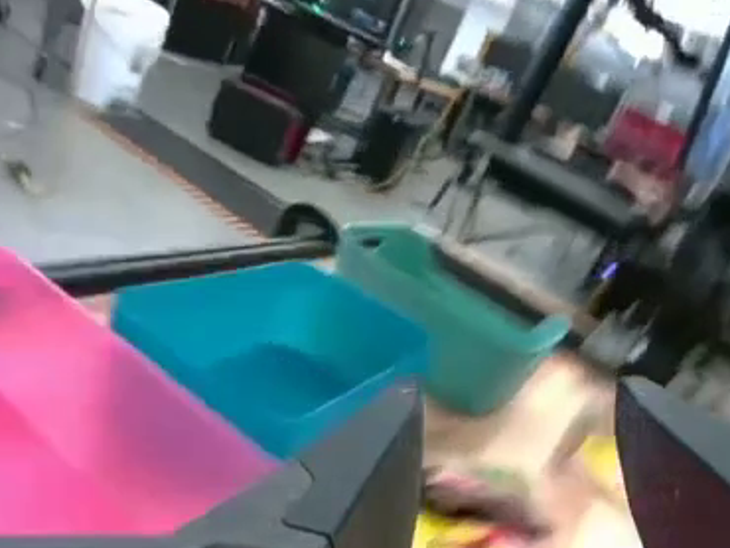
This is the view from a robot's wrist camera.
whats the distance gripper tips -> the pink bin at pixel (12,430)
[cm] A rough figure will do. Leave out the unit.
31

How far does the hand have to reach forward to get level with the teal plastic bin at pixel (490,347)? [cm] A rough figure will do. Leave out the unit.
35

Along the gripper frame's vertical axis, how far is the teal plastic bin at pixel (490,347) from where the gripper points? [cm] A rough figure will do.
down: 15

